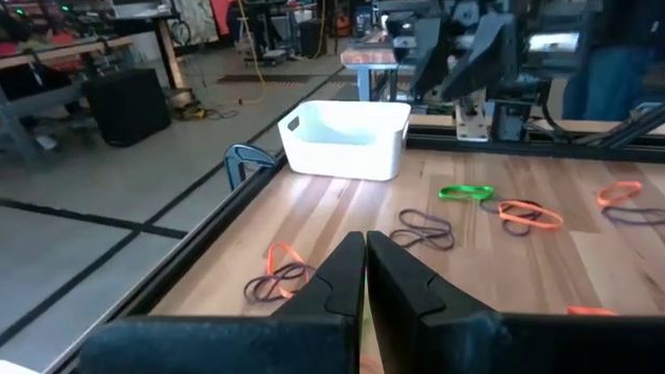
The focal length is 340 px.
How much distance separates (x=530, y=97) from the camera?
516 mm

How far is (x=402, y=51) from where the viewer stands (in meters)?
0.367

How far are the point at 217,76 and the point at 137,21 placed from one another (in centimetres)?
154.1

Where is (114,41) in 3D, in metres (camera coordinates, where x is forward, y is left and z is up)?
(3.276, 2.085, 1.391)

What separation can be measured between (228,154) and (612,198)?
0.560 metres

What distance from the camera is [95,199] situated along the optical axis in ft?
7.540

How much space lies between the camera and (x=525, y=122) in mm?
547

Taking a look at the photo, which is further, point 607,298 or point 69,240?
point 69,240

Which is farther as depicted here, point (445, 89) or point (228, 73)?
point (228, 73)

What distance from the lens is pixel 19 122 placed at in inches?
103.64

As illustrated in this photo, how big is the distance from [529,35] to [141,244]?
6.560 feet

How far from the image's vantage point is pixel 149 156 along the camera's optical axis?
287.1 cm

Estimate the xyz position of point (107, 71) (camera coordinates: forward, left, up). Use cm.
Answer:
(335.6, 220.8, 113.5)

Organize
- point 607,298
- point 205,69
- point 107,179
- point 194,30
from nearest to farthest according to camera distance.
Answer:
point 607,298 < point 107,179 < point 194,30 < point 205,69

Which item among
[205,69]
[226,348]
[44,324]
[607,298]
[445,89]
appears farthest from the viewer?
[205,69]

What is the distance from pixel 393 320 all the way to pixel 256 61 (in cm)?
541.2

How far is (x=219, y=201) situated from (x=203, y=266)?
6.152 ft

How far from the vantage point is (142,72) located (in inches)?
123.90

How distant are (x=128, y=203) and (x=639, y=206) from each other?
8.166ft

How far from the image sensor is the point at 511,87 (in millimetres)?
516

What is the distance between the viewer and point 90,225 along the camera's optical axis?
201.9 cm

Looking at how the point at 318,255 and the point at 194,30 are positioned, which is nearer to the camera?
the point at 318,255

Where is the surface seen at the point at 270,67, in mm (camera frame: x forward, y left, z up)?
(5271, 957, 1841)
